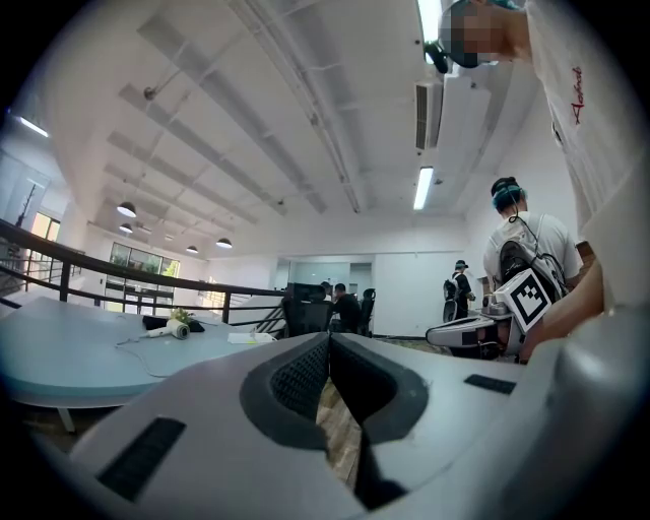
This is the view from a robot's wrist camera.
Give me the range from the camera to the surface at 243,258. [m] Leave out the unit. 5.717
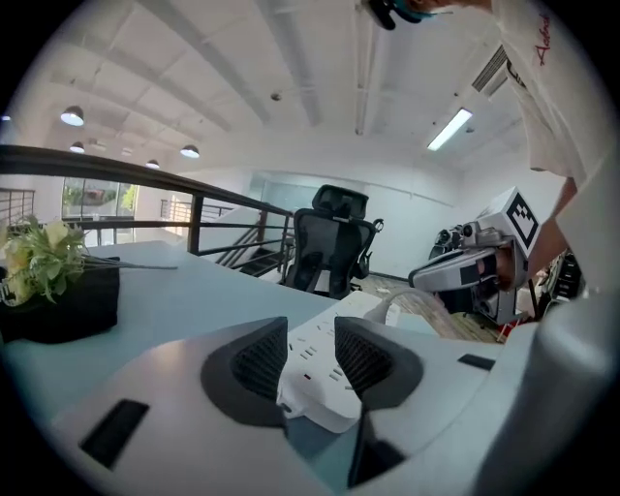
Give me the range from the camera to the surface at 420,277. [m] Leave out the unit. 0.140
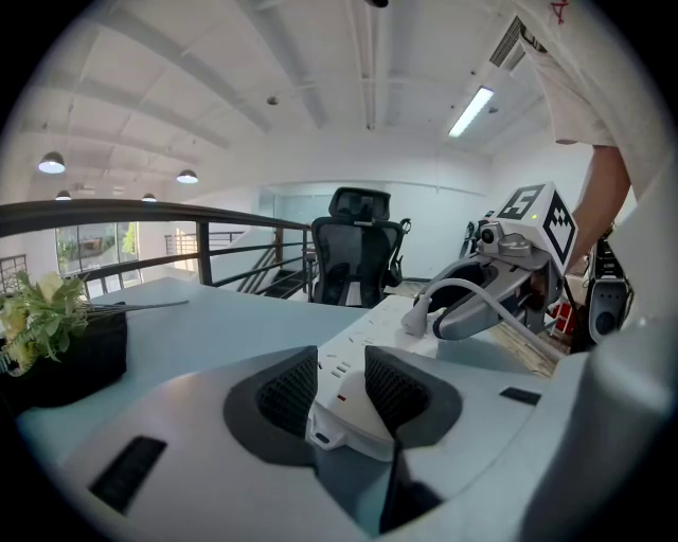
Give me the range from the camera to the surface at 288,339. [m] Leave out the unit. 0.182
